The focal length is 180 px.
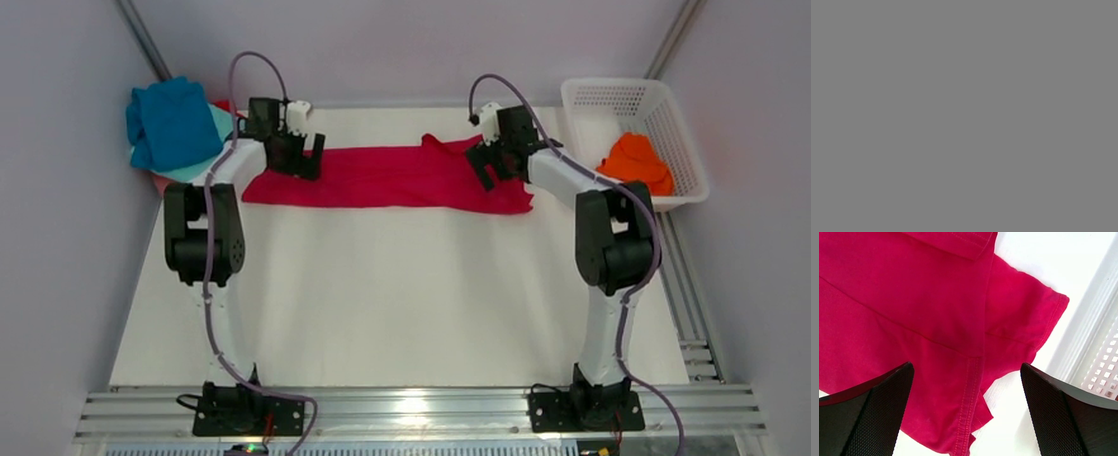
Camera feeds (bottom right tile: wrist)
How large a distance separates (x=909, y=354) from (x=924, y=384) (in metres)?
0.032

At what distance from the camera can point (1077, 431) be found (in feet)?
0.238

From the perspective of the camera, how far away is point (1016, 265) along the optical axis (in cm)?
19.6

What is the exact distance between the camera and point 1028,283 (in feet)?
0.630

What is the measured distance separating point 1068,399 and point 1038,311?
11.9 cm

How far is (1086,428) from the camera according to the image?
0.220 feet

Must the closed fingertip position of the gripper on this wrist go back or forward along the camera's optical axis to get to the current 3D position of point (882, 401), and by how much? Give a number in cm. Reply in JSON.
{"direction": "back", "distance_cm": 5.2}

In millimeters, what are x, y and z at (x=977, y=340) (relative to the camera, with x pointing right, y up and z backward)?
(7, 3, -169)

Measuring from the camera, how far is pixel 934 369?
175 mm

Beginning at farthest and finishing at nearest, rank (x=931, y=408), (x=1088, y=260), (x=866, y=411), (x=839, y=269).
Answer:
(x=1088, y=260)
(x=931, y=408)
(x=839, y=269)
(x=866, y=411)

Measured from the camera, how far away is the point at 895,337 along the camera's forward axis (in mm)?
162

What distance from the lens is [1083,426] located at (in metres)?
0.069

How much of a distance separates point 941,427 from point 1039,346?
0.124m

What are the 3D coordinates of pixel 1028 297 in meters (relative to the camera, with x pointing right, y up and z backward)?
(0.062, 0.048, -0.189)

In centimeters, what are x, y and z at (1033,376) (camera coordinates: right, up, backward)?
(4.3, -2.2, -12.4)

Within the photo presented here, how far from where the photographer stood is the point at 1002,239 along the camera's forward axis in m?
0.187

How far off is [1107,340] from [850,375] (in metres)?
0.304

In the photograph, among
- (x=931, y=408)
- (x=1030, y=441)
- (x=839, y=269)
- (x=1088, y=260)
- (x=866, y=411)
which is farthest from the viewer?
(x=1030, y=441)

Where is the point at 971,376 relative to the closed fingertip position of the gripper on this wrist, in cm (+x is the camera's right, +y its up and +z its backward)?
(0.5, -1.2, -1.9)

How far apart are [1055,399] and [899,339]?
0.131 meters

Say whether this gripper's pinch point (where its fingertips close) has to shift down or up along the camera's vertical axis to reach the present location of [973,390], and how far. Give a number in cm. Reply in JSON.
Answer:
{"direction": "down", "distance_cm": 2.5}

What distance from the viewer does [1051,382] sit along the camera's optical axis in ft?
0.332

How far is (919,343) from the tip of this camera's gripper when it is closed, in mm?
50

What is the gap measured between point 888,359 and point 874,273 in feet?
0.246

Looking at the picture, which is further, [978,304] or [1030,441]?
[1030,441]

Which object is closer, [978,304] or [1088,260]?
[978,304]
